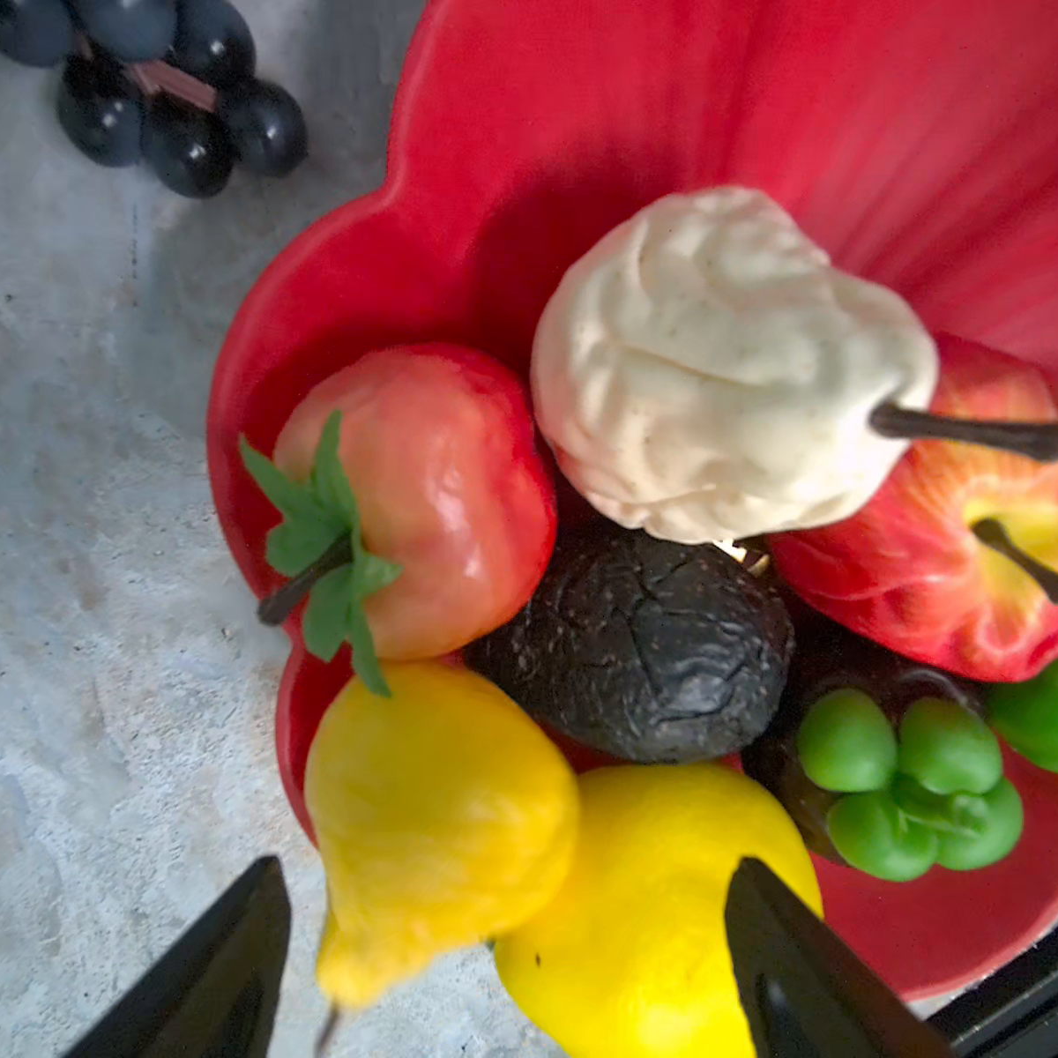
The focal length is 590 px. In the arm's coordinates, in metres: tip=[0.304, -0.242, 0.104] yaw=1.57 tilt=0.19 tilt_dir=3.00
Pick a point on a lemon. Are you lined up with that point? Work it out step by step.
Lemon: pixel (439, 780)
Spot straight below the gripper: (506, 808)
Offset right in the image ≈ -0.012 m
Offset up in the image ≈ 0.006 m
Image right, in the arm's axes = (cos(yaw), sin(yaw)) = (cos(1.57), sin(1.57)) = (0.001, 1.000)
Image up, in the arm's axes = (-sin(yaw), cos(yaw)) = (-1.000, 0.001)
Move = offset right × image right + offset up × image up = -0.012 × (0.001, 1.000) + 0.006 × (-1.000, 0.001) = (-0.006, -0.012) m
Target = tip + move = (0.304, -0.242) + (-0.006, -0.012) = (0.298, -0.254) m
Distance to move = √((-0.006)² + (-0.012)²) = 0.013 m
Lined up (within 0.02 m)? 0.013 < 0.02, so yes
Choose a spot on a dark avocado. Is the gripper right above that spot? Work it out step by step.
Dark avocado: pixel (644, 648)
Spot straight below the gripper: (506, 808)
Offset right in the image ≈ 0.031 m
Offset up in the image ≈ 0.017 m
Image right, in the arm's axes = (cos(yaw), sin(yaw)) = (cos(1.57), sin(1.57)) = (0.001, 1.000)
Image up, in the arm's axes = (-sin(yaw), cos(yaw)) = (-1.000, 0.001)
Move = offset right × image right + offset up × image up = 0.031 × (0.001, 1.000) + 0.017 × (-1.000, 0.001) = (-0.017, 0.031) m
Target = tip + move = (0.304, -0.242) + (-0.017, 0.031) = (0.287, -0.211) m
Distance to move = √((-0.017)² + 0.031²) = 0.035 m
Lined up (within 0.02 m)? 0.035 ≥ 0.02, so no
